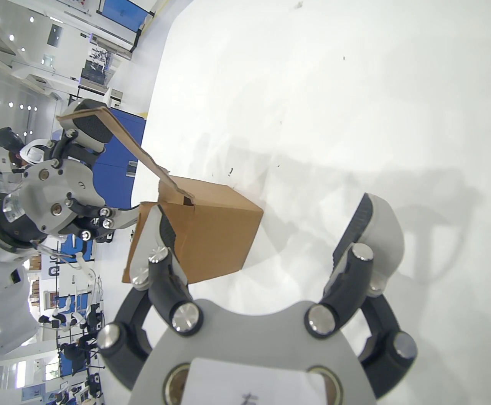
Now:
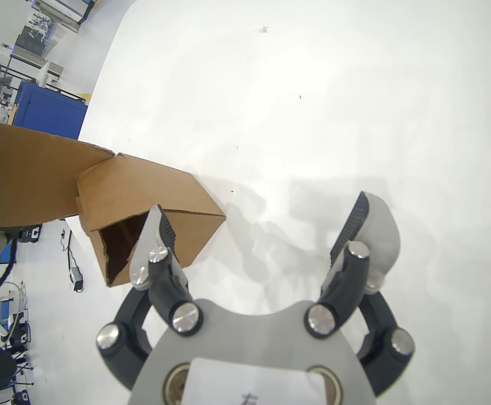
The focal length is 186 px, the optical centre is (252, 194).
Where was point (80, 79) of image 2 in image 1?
[137, 101]
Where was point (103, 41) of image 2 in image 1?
[153, 63]
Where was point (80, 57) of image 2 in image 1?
[136, 81]
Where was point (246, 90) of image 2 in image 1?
[286, 67]
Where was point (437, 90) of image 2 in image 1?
out of view
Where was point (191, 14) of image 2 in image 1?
[227, 13]
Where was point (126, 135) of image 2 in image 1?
[179, 135]
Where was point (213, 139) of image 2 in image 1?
[256, 121]
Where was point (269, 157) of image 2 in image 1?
[314, 127]
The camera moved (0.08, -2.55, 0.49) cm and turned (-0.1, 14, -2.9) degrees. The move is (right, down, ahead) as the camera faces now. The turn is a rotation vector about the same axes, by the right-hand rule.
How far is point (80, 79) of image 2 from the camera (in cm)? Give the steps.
In image 1: (137, 101)
Lens distortion: too large to triangulate
Depth by eye ≈ 287.3 cm
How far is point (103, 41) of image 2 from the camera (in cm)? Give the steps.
In image 1: (153, 63)
Lens distortion: too large to triangulate
Depth by eye ≈ 270.5 cm
